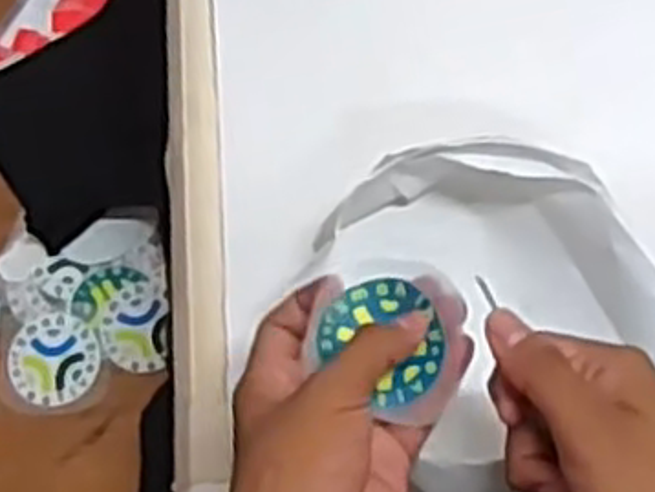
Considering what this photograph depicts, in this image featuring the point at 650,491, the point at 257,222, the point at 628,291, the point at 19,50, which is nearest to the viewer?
the point at 650,491

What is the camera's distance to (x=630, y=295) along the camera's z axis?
0.598 m

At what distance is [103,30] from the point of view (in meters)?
0.877

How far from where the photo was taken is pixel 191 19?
0.694m

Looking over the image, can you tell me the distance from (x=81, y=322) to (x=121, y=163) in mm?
112

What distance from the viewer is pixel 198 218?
0.663 m

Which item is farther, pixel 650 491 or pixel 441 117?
pixel 441 117

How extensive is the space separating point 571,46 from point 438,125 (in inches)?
3.70

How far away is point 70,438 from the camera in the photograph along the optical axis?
79.3 centimetres

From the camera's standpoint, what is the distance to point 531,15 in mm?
696

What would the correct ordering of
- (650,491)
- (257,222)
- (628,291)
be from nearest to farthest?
1. (650,491)
2. (628,291)
3. (257,222)

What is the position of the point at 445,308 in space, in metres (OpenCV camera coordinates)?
(0.052, 0.027, 0.529)

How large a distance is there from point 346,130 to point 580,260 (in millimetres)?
156

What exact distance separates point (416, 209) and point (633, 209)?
13.0cm

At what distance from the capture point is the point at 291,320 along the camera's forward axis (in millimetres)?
557

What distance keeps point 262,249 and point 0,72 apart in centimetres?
32.2

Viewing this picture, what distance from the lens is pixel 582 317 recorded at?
0.625m

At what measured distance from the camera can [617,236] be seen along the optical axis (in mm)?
593

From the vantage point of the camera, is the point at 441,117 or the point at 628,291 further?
the point at 441,117

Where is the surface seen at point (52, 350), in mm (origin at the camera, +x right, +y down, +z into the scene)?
(-181, 68, 812)

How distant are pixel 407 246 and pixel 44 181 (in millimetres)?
316

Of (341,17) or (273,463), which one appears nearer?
(273,463)

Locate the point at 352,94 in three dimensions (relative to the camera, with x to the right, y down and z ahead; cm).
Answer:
(1.4, -8.7, 68.5)
